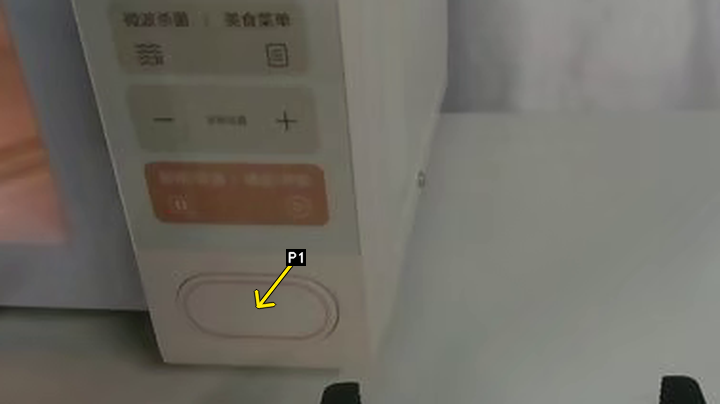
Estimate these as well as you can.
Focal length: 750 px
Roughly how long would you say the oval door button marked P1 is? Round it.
6 cm
